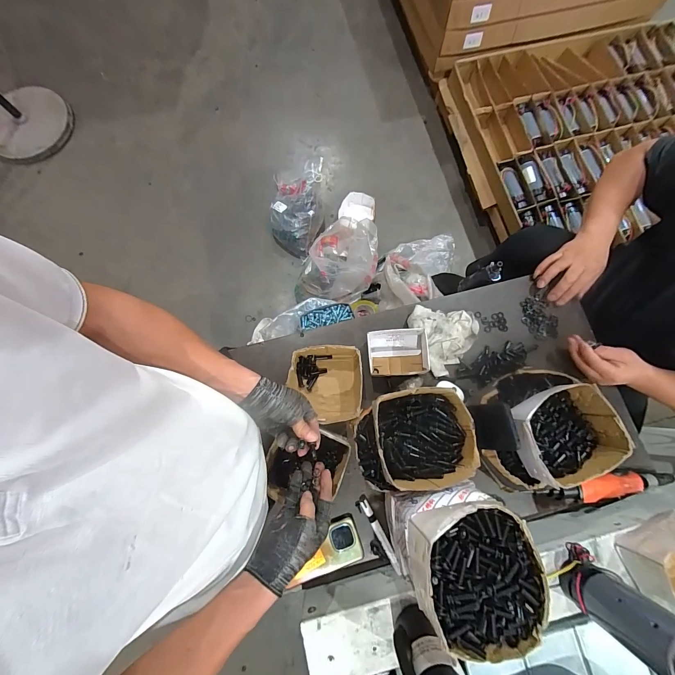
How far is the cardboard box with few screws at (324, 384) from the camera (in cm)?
63.8
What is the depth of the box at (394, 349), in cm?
65.0
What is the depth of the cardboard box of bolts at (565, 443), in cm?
55.0
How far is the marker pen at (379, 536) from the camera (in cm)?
59.8
